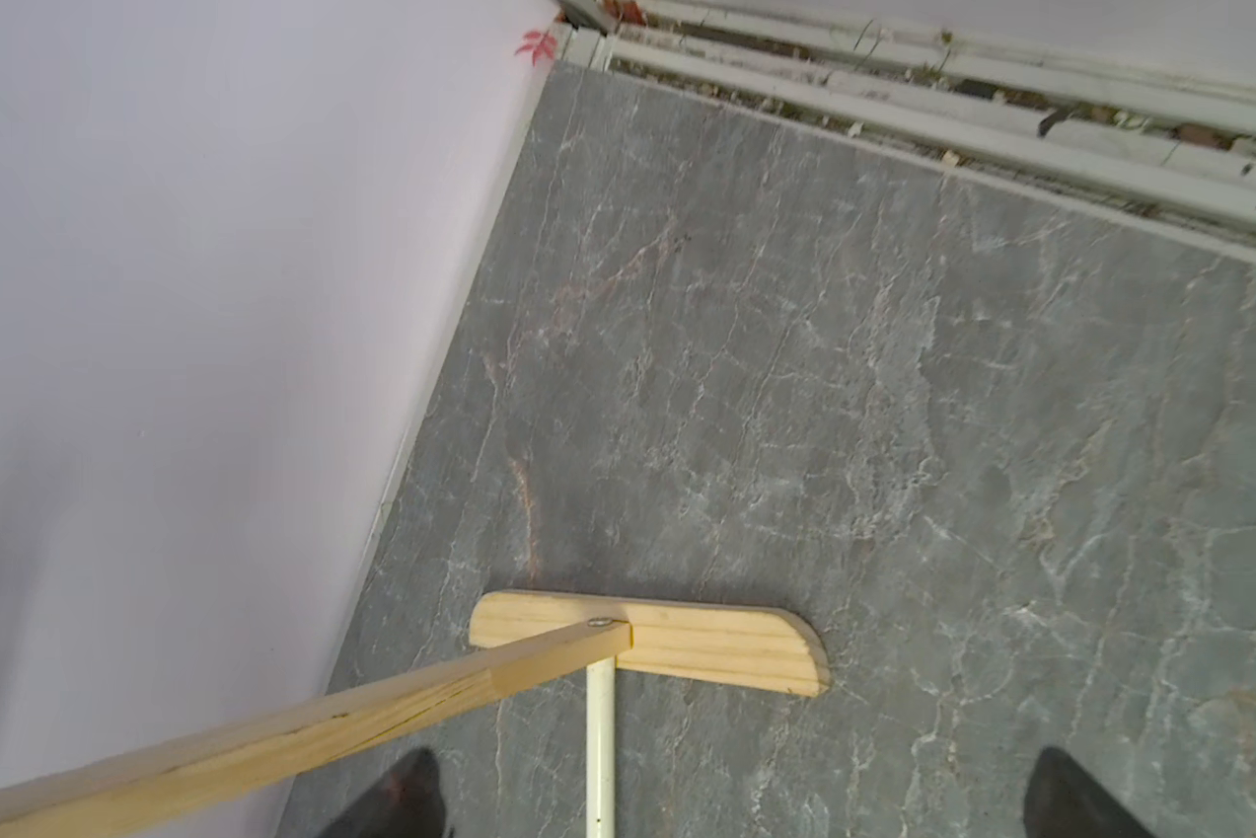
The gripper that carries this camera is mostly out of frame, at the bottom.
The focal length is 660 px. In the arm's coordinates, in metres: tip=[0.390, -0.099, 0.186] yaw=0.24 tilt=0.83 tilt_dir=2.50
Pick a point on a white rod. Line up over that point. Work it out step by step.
White rod: at (599, 811)
Going straight down, the gripper lands at: (1014, 630)
Offset right in the picture ~ -0.181 m
Offset up in the picture ~ -0.091 m
Picture right, in the arm's axes = (cos(yaw), sin(yaw)) = (cos(0.24), sin(0.24)) = (0.971, 0.238)
Picture up, in the arm's axes = (-sin(yaw), cos(yaw)) = (-0.238, 0.971)
Move = offset right * picture right + offset up * picture up = -0.181 * (0.971, 0.238) + (-0.091) * (-0.238, 0.971) = (-0.154, -0.131) m
Target = tip + move = (0.390, -0.099) + (-0.154, -0.131) = (0.236, -0.230) m
Distance to move = sqrt((-0.154)**2 + (-0.131)**2) = 0.202 m
Lined up before moving (within 0.02 m)? 0.202 >= 0.02, so no
